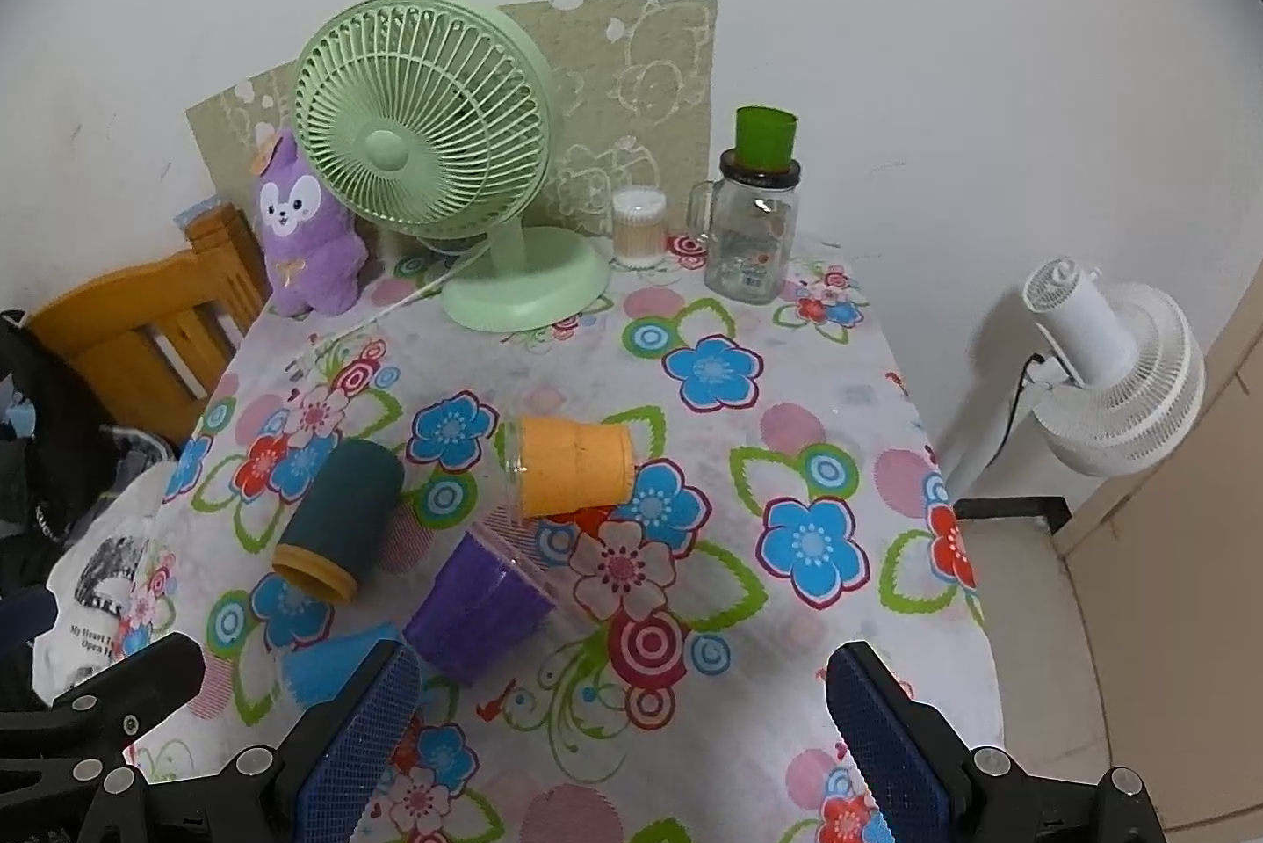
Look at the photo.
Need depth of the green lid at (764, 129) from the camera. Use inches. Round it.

14 inches.

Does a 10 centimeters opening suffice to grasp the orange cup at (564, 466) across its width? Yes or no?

yes

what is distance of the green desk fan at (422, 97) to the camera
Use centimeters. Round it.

It's 25 centimeters away.

